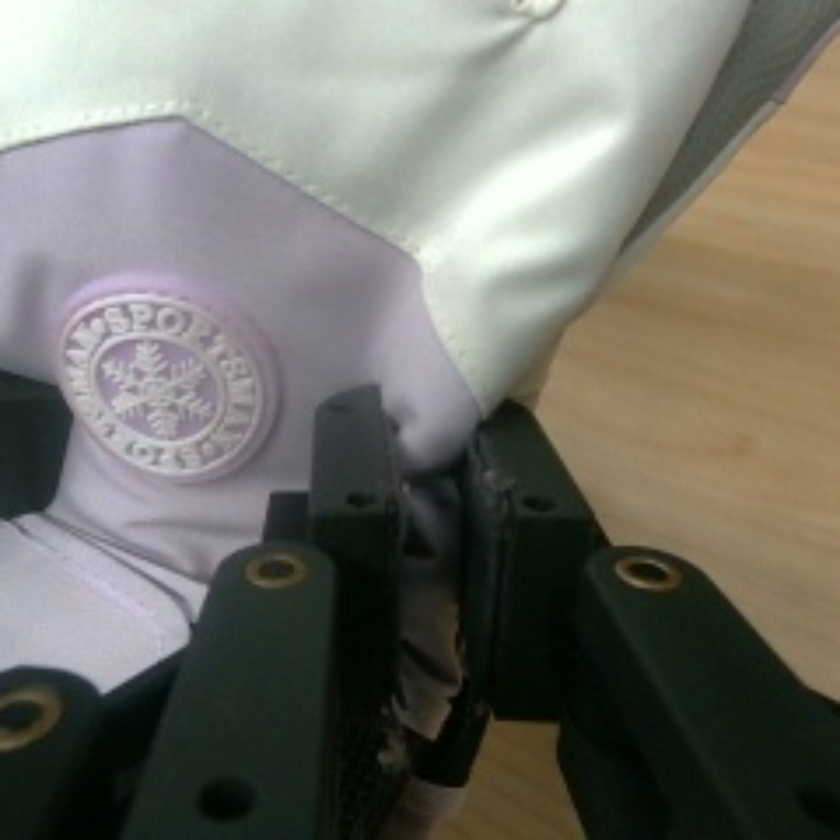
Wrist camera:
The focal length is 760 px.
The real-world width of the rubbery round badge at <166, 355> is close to twenty-seven millimetres.
